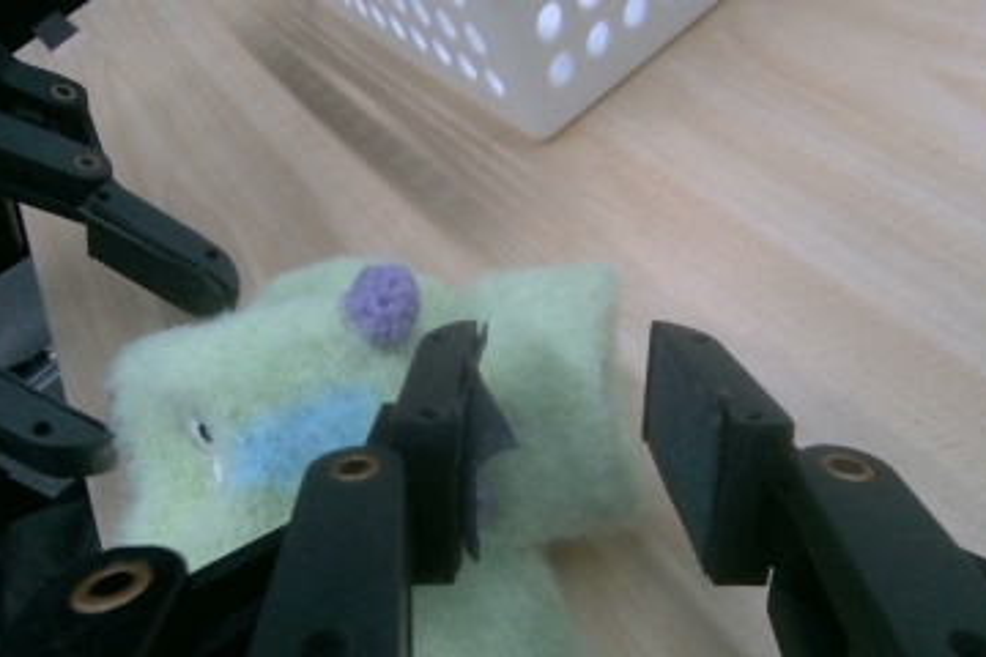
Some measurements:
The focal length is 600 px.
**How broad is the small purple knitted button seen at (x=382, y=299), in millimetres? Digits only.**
12

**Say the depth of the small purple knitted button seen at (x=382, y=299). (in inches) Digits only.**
3.7

